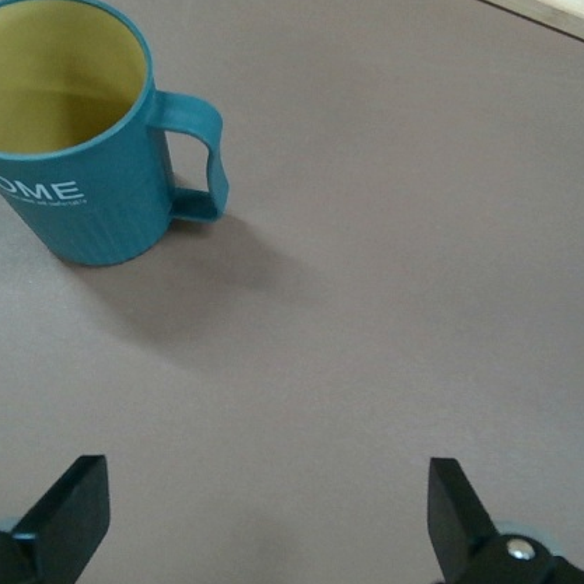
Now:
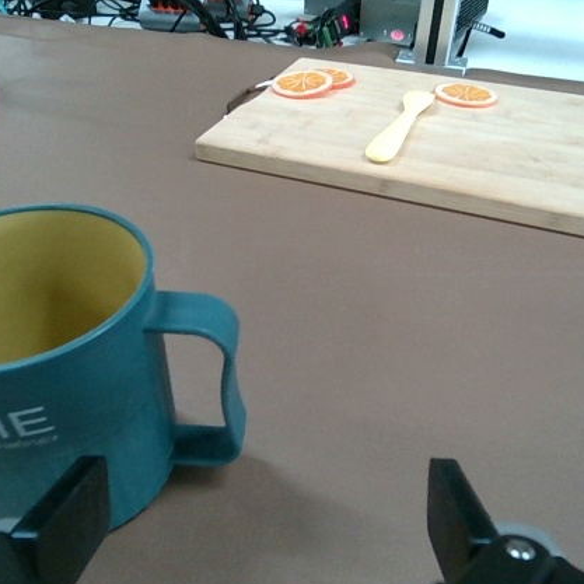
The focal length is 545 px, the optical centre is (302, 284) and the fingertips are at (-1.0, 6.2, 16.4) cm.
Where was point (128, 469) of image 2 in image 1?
[138, 222]
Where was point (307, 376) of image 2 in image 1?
[285, 154]
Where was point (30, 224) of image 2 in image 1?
[45, 10]
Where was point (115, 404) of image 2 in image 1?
[127, 179]
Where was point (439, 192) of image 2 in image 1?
out of view
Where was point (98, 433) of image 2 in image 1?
[116, 198]
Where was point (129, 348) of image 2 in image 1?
[135, 141]
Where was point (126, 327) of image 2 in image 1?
[132, 127]
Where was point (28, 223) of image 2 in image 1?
[43, 9]
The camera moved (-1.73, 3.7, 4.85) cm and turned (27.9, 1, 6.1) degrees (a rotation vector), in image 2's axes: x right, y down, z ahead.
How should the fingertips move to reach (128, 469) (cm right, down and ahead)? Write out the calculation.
In image 1: (138, 222)
Lens distortion: small
Without the rotation = (138, 222) rotated by (-27.9, -1, -6.1) degrees = (124, 518)
Parallax in y = 518 - 469 = 49 px
Pixels from centre = 518 - 284 = 234 px
Depth = (focal length * move down - pixels from centre * move ahead) / parallax = (545 * 3.7 - 234 * 4.85) / 49 = (2016.5 - 1134.9) / 49 = 881.6 / 49 = 18.0 cm
Right of the camera = (x - centre x) * depth / focal length = (128 - 302) * 18.0 / 545 = -5.7 cm
Down from the camera = (y - centre y) * depth / focal length = (469 - 284) * 18.0 / 545 = 6.1 cm
Offset = (right, down, depth) - fingertips = (-5.7, 6.1, 18.0) - (-1.0, 6.2, 16.4) = (-4.7, -0.1, 1.6) cm
Between the fingers? no
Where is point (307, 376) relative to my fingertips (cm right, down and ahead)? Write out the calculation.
In image 1: (285, 154)
Lens distortion: small
Without the rotation = (285, 154) rotated by (-27.9, -1, -6.1) degrees = (276, 427)
Parallax in y = 427 - 376 = 51 px
Pixels from centre = 427 - 284 = 143 px
Depth = (focal length * move down - pixels from centre * move ahead) / parallax = (545 * 3.7 - 143 * 4.85) / 51 = (2016.5 - 693.55) / 51 = 1322.95 / 51 = 25.9 cm
Right of the camera = (x - centre x) * depth / focal length = (307 - 302) * 25.9 / 545 = 0.2 cm
Down from the camera = (y - centre y) * depth / focal length = (376 - 284) * 25.9 / 545 = 4.4 cm
Offset = (right, down, depth) - fingertips = (0.2, 4.4, 25.9) - (-1.0, 6.2, 16.4) = (1.2, -1.8, 9.5) cm
Between the fingers? no
